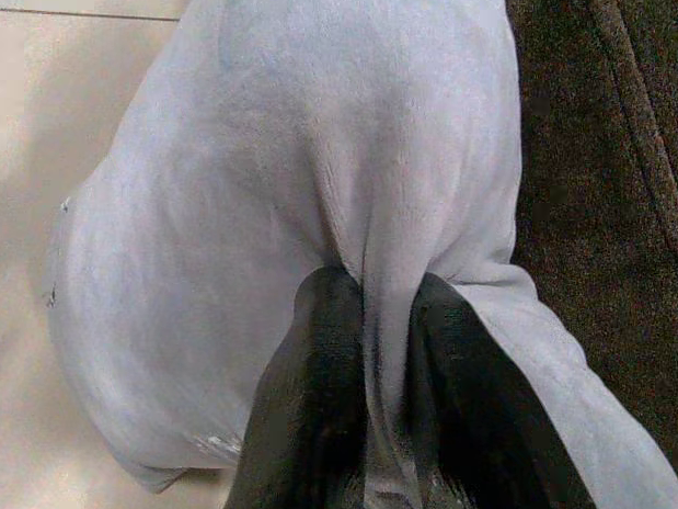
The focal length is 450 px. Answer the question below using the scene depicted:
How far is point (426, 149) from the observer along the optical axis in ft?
0.268

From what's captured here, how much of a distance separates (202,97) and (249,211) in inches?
1.36

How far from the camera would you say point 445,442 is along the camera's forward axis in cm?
6.3

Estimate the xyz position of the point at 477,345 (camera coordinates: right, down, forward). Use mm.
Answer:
(21, 14, 68)

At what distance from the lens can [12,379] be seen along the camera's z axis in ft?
1.115

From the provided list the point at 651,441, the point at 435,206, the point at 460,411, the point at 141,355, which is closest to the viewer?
the point at 460,411

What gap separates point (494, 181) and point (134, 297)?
120 mm

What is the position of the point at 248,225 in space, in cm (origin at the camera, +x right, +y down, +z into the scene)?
(-2.2, -0.7, 10.6)

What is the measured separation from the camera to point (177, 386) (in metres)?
0.150

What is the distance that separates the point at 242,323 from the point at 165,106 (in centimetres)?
7.2

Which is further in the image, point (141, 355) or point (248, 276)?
point (141, 355)

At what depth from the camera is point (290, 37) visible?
0.295ft

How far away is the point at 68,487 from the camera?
32.8 centimetres

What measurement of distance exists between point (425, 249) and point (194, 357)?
8.5 cm

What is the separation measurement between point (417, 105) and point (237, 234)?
5.3cm

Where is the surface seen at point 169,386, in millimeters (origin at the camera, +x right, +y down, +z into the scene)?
(-59, 46, 155)

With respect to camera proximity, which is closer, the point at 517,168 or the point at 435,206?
the point at 435,206

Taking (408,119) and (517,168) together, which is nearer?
(408,119)

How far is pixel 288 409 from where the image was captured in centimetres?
6.1

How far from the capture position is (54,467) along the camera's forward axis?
1.080ft

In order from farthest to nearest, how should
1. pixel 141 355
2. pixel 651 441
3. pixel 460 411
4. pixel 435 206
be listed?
pixel 141 355, pixel 651 441, pixel 435 206, pixel 460 411

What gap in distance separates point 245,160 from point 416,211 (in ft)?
0.136

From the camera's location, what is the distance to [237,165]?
0.101 metres
